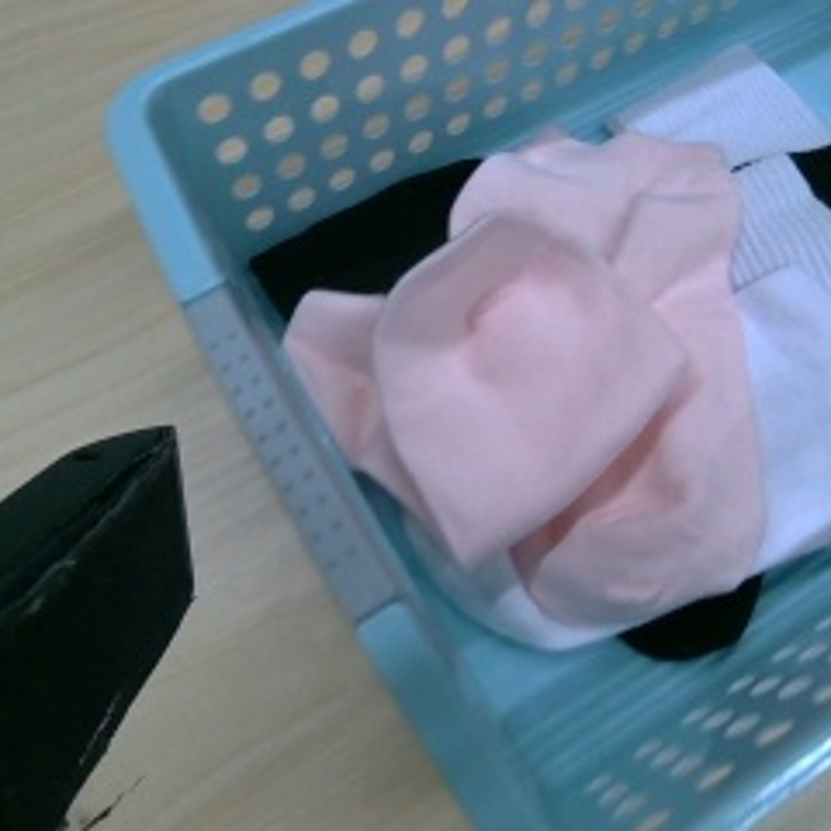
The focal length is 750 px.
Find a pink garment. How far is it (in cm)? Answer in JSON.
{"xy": [531, 389], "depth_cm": 20.8}
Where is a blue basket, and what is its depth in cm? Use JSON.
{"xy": [593, 735], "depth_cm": 21.0}
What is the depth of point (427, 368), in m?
0.209
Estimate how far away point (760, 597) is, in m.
0.223
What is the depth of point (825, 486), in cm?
21.6
